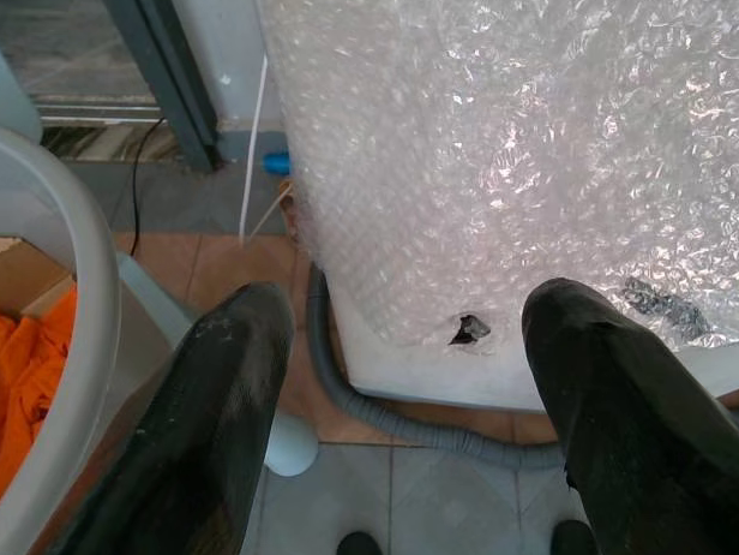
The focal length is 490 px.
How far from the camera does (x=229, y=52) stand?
849mm

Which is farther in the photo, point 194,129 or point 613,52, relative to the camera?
point 194,129

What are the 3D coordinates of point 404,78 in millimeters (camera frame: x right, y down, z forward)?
(15, -80, 195)

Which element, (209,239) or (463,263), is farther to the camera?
(209,239)

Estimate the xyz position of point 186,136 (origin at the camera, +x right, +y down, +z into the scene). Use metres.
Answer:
(-0.338, -0.262, 0.911)

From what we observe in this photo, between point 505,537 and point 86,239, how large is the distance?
68.1cm

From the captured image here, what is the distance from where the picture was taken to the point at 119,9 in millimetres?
745

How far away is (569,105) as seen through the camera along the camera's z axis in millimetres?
185

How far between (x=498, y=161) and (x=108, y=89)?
3.473 feet

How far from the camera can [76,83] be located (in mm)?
1026

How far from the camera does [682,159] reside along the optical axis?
196mm

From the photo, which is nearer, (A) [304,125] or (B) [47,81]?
(A) [304,125]

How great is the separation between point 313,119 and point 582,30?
12.3 centimetres

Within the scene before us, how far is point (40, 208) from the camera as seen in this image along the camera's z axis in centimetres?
33.9

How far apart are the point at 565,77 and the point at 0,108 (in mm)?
466

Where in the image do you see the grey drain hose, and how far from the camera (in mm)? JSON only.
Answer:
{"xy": [388, 417], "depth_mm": 752}

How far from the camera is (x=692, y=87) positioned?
0.573ft

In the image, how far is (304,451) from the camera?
710 millimetres
